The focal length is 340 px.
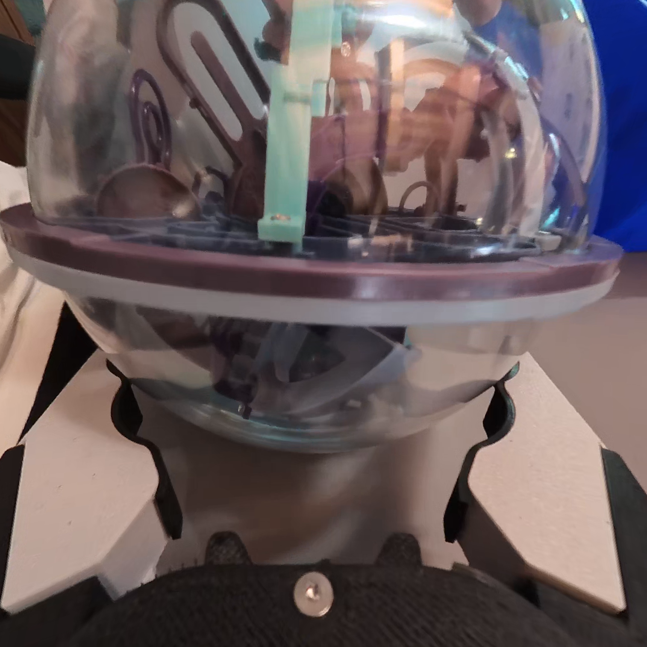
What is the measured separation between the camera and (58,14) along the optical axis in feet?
0.252

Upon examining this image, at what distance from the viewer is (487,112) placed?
2.80 inches

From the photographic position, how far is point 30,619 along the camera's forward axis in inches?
1.76

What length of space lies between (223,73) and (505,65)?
0.054m

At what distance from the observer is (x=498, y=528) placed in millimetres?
59

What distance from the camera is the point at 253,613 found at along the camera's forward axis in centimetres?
4.4

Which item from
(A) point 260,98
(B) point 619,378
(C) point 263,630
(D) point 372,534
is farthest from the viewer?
(B) point 619,378

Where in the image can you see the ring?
(302, 286)

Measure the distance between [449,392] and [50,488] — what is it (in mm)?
89

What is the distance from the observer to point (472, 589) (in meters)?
0.047

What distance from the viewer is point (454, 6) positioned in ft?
0.231

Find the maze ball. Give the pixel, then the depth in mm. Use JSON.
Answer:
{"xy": [302, 166], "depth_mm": 61}

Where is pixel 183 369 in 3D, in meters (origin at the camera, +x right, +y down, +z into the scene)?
(-0.032, 0.011, 0.075)

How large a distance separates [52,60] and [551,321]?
0.830ft

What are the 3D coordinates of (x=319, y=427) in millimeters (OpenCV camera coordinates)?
(-1, 27, 86)

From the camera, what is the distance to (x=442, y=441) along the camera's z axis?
17.2cm

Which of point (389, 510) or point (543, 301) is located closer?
point (543, 301)

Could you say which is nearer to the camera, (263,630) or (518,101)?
(263,630)

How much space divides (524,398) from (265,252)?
0.077 meters
